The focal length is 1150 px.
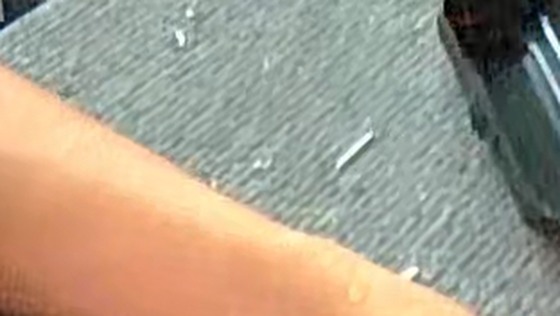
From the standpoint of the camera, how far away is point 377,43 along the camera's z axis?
0.464 metres

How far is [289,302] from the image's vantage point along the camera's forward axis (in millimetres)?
340

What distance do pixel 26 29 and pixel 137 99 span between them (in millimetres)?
62

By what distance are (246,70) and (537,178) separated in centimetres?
11.7

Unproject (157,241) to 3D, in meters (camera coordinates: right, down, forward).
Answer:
(-0.037, 0.025, 0.344)

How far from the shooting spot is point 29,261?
35.0cm

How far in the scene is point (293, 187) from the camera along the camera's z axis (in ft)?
1.399

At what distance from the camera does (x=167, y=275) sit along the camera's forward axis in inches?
13.57

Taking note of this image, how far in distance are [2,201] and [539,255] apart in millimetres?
188

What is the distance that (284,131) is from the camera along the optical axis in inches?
17.19

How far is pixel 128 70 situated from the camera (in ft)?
1.463

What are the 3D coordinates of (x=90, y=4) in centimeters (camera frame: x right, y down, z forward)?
(-7.8, -6.3, 46.6)

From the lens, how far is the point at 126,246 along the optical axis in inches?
13.57

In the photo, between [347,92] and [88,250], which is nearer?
[88,250]

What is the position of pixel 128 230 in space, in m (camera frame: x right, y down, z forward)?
(-0.045, 0.022, 0.344)

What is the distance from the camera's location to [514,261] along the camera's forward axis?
41.3 centimetres

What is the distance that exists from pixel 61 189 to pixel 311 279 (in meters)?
0.079

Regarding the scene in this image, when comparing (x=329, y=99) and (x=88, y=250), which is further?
(x=329, y=99)

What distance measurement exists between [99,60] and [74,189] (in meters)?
0.113

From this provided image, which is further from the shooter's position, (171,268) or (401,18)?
(401,18)

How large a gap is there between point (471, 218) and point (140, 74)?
0.445ft
